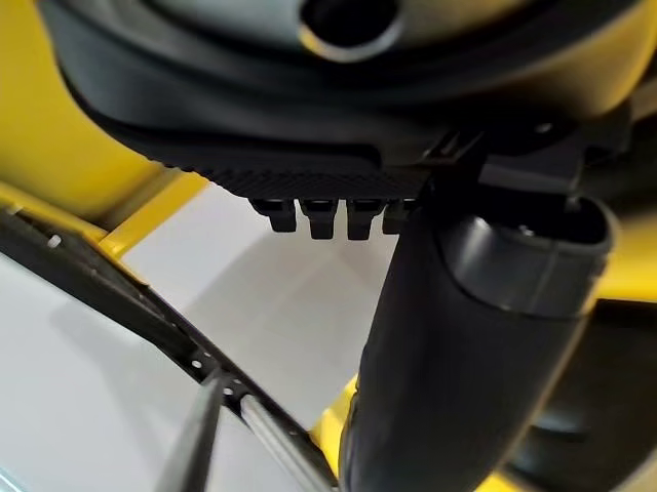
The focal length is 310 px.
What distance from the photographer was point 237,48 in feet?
0.144

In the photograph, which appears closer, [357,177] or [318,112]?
[318,112]

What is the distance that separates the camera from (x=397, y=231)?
12.5 cm

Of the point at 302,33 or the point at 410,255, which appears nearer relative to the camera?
the point at 302,33

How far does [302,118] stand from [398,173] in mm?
28

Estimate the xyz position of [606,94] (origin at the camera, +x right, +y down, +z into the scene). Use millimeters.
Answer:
(41, -25, 48)

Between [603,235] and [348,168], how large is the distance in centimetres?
4.7

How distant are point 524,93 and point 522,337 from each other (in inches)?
1.67

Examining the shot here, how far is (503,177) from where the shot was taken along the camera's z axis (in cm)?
5.4

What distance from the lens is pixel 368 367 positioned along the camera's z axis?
0.086m

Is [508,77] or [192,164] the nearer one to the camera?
[508,77]

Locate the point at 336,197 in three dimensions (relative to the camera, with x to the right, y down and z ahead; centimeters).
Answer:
(-0.2, -1.8, 9.0)

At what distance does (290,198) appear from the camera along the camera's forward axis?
0.307 ft

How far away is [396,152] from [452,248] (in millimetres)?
21

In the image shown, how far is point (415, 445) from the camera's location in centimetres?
7.7

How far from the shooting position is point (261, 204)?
4.52 inches

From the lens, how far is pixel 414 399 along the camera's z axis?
0.072 meters

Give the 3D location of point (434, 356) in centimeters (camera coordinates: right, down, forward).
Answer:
(1.9, 2.1, 6.6)

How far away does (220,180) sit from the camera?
3.19 inches

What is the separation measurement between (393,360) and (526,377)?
0.027 metres

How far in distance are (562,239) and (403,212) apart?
6.1cm
